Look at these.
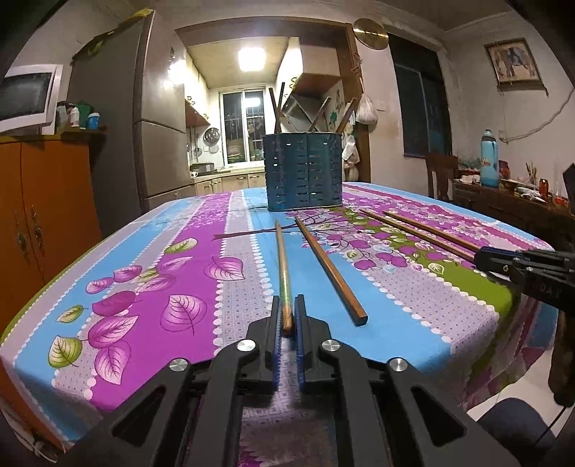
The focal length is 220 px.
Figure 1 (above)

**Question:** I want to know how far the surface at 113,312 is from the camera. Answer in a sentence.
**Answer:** The camera is separated from the surface at 113,312 by 5.1 inches.

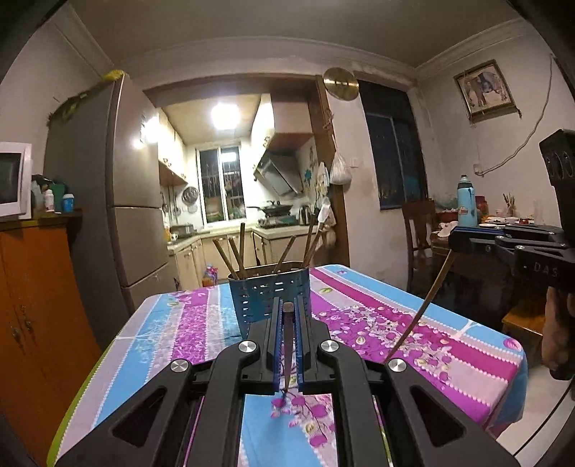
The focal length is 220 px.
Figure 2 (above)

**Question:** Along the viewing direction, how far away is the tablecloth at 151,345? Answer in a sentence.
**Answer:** From the lens, the tablecloth at 151,345 is about 15.5 inches away.

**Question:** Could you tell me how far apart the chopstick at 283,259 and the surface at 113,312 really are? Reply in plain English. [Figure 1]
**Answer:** Straight-line distance, the chopstick at 283,259 to the surface at 113,312: 6.1 inches.

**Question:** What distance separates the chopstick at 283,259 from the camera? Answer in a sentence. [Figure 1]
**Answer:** The camera is separated from the chopstick at 283,259 by 7.7 inches.

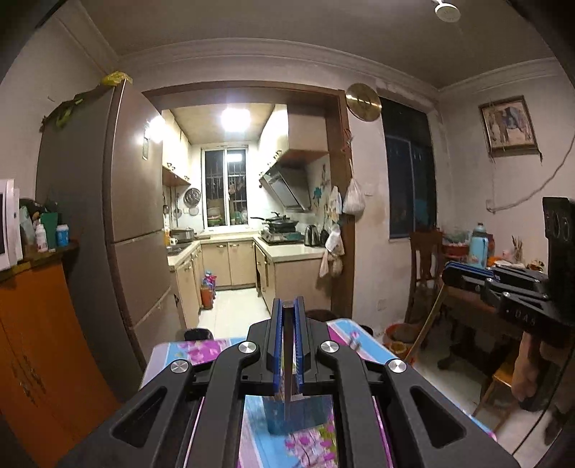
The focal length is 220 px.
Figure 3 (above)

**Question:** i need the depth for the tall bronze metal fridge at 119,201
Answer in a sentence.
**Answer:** The tall bronze metal fridge at 119,201 sits 26.8 inches from the camera.

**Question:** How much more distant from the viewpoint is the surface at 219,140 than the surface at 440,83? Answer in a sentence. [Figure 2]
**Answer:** The difference in camera distance, the surface at 219,140 minus the surface at 440,83, is 75.2 inches.

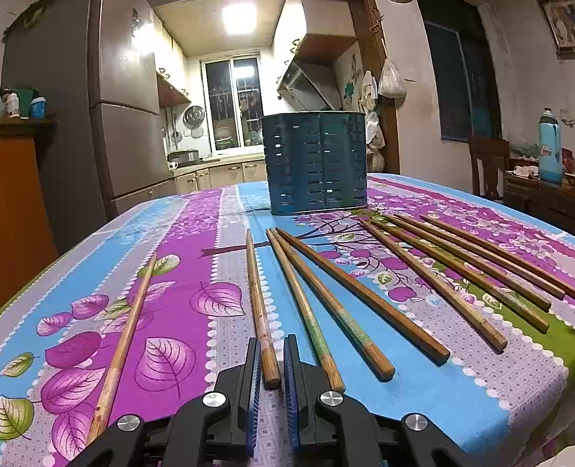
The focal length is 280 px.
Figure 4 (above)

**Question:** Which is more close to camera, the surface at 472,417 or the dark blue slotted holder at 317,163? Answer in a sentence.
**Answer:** Looking at the surface at 472,417 and the dark blue slotted holder at 317,163, what sits nearer the lens is the surface at 472,417.

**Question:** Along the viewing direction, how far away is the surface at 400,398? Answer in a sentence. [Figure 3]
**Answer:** Measured from the camera, the surface at 400,398 is 1.9 inches away.

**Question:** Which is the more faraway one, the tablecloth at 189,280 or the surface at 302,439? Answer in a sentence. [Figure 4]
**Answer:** Of the tablecloth at 189,280 and the surface at 302,439, the more distant from the viewpoint is the tablecloth at 189,280.

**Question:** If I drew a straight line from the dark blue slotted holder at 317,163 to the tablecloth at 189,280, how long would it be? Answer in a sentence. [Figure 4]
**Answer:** As the crow flies, the dark blue slotted holder at 317,163 to the tablecloth at 189,280 is 9.4 inches.

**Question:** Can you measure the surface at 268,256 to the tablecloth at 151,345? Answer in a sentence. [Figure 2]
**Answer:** The distance from the surface at 268,256 to the tablecloth at 151,345 is 64.6 inches.

